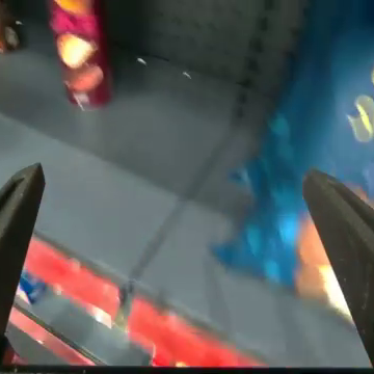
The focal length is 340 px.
> Q: distance between the standing can at 78,52 and the red price strip at 78,283?
Estimated: 11.4 inches.
> what's the real distance point 148,312 to point 56,271
Somewhere around 4.1 inches.
> How far does the red price strip at 78,283 lie from the point of view of this shot?
I'd say 12.7 inches.
> Is point 148,312 nearer to the point the photo was taken from than the standing can at 78,52?
Yes.
> Which is the more distant of point 25,85 and point 258,242?
Point 25,85.
